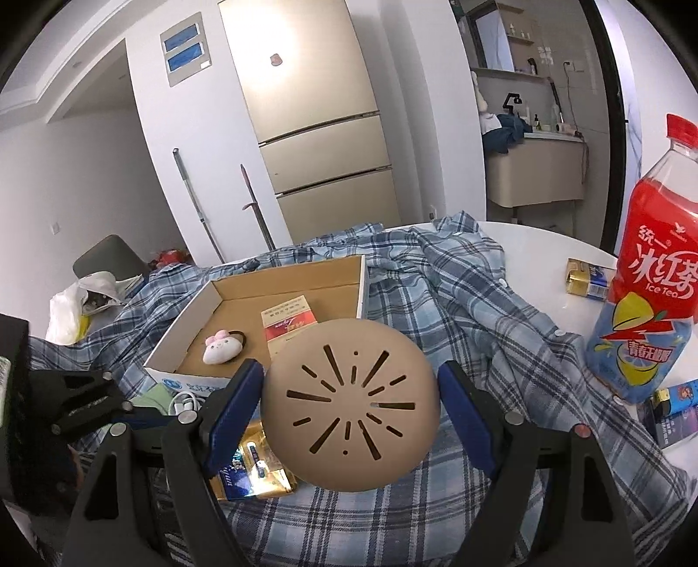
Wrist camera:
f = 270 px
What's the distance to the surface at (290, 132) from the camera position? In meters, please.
0.947 m

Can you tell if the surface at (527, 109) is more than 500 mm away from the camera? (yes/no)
Yes

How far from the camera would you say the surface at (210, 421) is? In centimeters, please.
6.9 cm

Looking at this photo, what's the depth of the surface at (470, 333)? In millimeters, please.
212 mm

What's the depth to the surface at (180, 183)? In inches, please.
57.4 in

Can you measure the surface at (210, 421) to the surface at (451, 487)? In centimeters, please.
15.1 cm

